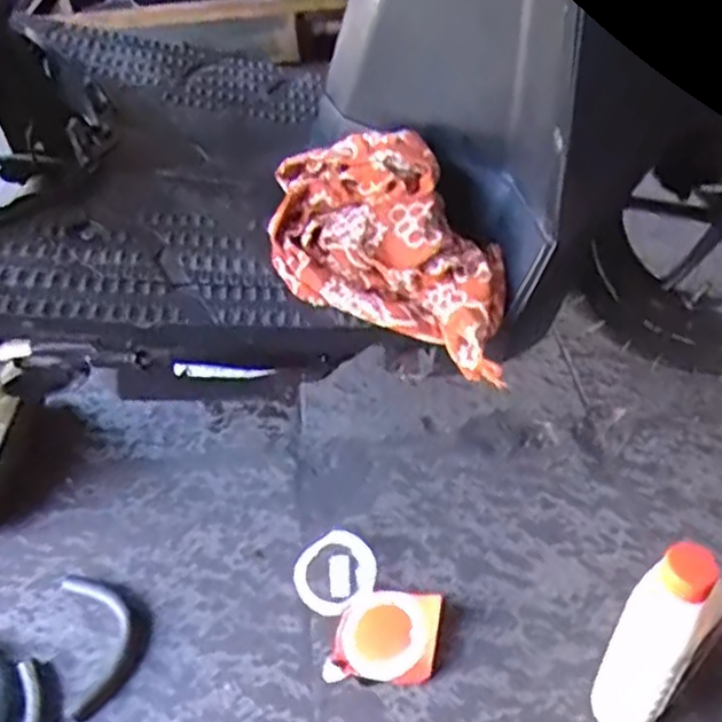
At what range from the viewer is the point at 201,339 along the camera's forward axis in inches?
18.13

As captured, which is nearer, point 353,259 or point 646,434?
point 353,259

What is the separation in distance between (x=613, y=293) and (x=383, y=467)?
10.80 inches

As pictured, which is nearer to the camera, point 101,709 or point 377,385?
point 101,709

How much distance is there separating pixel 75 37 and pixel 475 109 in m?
0.398

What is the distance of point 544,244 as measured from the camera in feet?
1.566

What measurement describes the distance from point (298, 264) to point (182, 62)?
32.4 cm

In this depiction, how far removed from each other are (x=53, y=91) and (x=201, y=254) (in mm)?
306

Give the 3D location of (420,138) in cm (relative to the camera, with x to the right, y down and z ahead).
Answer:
(4.0, -15.1, 51.3)

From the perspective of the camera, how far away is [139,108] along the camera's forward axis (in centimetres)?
61.5

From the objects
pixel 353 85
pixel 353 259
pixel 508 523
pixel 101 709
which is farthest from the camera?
pixel 508 523

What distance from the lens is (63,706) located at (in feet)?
1.939

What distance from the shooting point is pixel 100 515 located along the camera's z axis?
2.362 ft

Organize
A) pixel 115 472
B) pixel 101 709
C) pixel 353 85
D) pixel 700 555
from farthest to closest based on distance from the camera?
pixel 115 472
pixel 101 709
pixel 353 85
pixel 700 555

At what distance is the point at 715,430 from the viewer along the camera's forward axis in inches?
29.35

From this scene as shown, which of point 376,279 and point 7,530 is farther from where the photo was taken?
point 7,530

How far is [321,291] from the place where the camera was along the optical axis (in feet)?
1.571

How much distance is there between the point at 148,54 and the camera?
69.1 centimetres

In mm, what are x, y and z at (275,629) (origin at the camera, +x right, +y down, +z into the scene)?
(-72, 226, 635)

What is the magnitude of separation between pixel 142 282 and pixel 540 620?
0.416 m

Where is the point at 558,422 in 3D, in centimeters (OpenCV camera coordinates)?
(20.2, 6.3, 77.1)

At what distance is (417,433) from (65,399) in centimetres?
38.4

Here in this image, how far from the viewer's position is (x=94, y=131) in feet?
1.809
